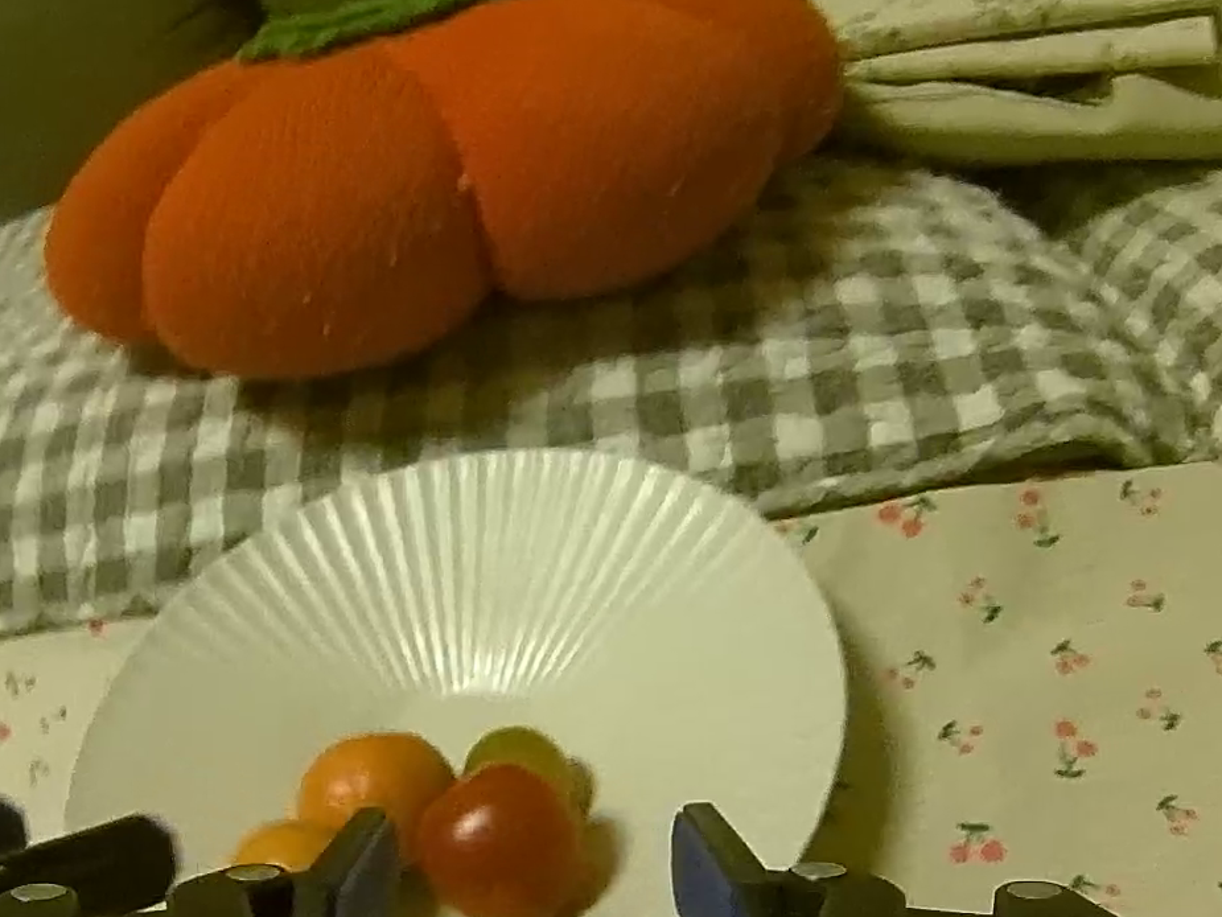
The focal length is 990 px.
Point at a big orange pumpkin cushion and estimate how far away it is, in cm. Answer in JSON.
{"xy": [568, 135], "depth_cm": 29.4}
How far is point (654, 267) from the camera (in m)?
0.326
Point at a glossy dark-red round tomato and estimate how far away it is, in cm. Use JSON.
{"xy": [502, 850], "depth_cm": 21.3}
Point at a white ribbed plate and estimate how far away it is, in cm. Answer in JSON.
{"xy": [604, 600], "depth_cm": 28.9}
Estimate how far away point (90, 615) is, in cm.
36.6
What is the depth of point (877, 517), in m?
0.293
